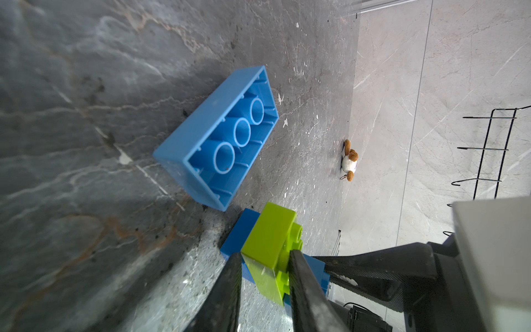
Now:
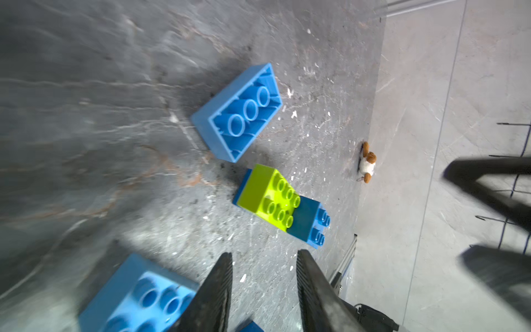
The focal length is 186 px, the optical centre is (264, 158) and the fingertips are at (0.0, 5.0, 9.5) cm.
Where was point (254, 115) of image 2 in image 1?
[247, 138]
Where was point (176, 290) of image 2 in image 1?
out of view
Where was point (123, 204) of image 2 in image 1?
[35, 324]
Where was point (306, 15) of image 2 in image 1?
[295, 5]
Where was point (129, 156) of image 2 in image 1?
[39, 241]
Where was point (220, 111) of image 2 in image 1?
[201, 144]
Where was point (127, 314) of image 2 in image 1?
out of view
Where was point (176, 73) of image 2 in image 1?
[123, 86]
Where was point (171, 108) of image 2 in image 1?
[119, 142]
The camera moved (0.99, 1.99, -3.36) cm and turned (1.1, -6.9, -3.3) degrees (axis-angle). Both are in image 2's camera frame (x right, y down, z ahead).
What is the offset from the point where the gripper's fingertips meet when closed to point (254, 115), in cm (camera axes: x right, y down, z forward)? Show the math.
Same point in image 1: (247, 138)
Lens distortion: small
Corrected for the turn = (247, 138) rotated by (-1.1, 6.9, 3.3) degrees = (271, 141)
Parallax in y = 141 − 115 = 26 px
Pixels from centre = 141 − 158 = -17 px
Depth = (focal length × move down − pixels from centre × move ahead) / parallax = (186 × 1.99 − (-17) × (-3.36)) / 26 = (370.14 − 57.12) / 26 = 313.02 / 26 = 12.0 cm
Right of the camera ≈ -0.6 cm
Down from the camera ≈ -2.6 cm
From the fingertips = (right, down, depth) − fingertips = (-0.6, -2.6, 12.0) − (0.0, 5.0, 9.5) = (-0.6, -7.6, 2.5) cm
Would closing now pinch that exact spot? no
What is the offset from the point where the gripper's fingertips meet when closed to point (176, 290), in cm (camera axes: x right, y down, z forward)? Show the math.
Same point in image 1: out of view, so can't triangulate
Depth by eye ≈ 10.2 cm
Right of the camera ≈ -4.9 cm
Down from the camera ≈ 6.8 cm
From the fingertips = (right, down, depth) − fingertips = (-4.9, 6.8, 10.2) − (0.0, 5.0, 9.5) = (-4.9, 1.8, 0.7) cm
Would closing now pinch that exact spot? no
